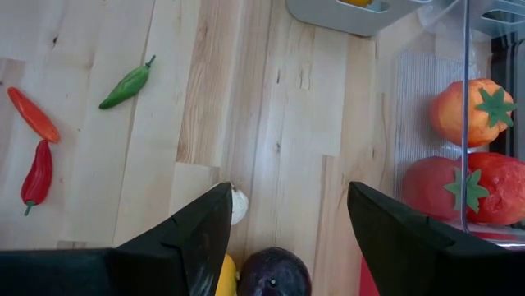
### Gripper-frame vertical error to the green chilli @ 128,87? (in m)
up: 0.022 meters

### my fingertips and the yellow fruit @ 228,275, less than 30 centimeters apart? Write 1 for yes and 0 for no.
1

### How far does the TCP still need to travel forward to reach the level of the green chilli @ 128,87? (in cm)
15.3 centimeters

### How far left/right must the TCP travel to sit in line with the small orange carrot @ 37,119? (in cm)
left: 20.5 centimeters

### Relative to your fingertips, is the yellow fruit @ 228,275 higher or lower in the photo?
lower

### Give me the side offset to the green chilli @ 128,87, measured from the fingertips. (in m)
left: 0.137 meters

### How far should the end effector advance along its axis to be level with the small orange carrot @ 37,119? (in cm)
12.3 centimeters

